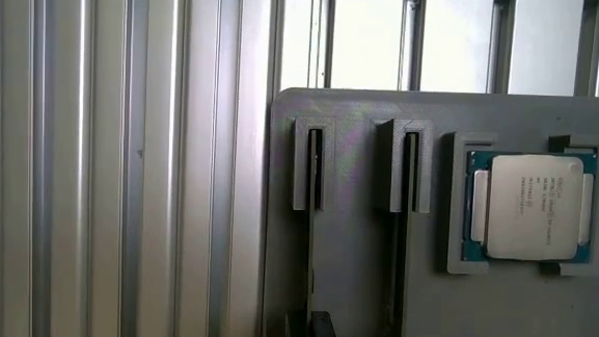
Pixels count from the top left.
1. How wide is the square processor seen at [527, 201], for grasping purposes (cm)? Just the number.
5.0
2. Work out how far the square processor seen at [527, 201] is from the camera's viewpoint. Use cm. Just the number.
16.1
